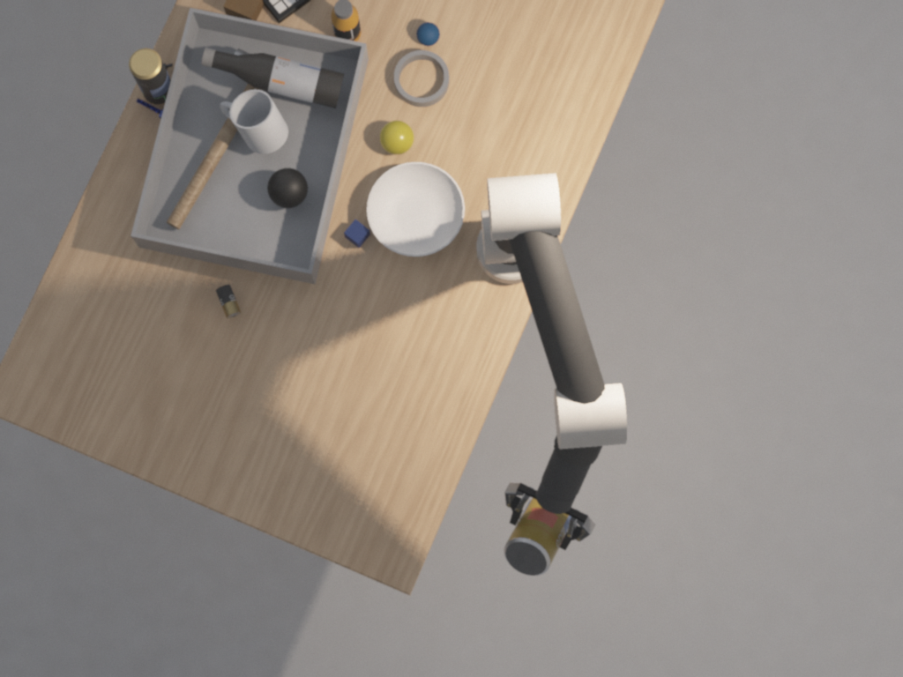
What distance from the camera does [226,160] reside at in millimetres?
2972

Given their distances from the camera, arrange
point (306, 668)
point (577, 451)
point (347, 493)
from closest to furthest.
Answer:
1. point (577, 451)
2. point (347, 493)
3. point (306, 668)

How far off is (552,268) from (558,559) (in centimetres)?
139.7

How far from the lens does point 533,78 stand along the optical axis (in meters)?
3.000

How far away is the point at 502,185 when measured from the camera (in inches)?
95.67

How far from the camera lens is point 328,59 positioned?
3006mm

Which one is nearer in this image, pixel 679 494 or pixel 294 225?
pixel 294 225

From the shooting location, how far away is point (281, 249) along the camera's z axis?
294.2 cm

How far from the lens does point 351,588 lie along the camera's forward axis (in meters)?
3.718

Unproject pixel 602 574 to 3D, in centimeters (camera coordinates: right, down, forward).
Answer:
(31.7, 49.4, 372.0)

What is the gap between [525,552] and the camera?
266.0 cm

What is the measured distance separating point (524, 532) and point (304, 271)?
564 millimetres

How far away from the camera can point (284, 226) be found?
294.9 cm

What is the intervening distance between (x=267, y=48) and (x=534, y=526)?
951 mm

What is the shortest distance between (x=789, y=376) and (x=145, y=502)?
1395mm

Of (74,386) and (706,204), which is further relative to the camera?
(706,204)

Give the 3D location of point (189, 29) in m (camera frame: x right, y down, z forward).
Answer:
(-0.435, -0.513, 2.949)
